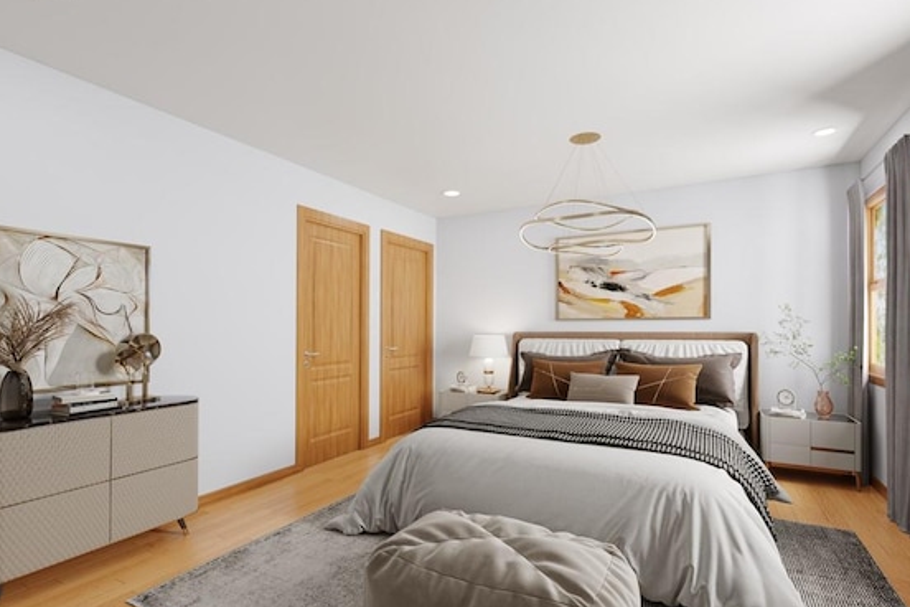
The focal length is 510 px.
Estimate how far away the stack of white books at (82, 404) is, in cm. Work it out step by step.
Opposite edges: (51, 410), (120, 398)
Physical span ≈ 35.3 cm
Span in pixels = √((120 - 51)² + (410 - 398)²) = 70 px
Depth = focal length × physical span / span in pixels = 510 × 35.3 / 70 = 257.2 cm
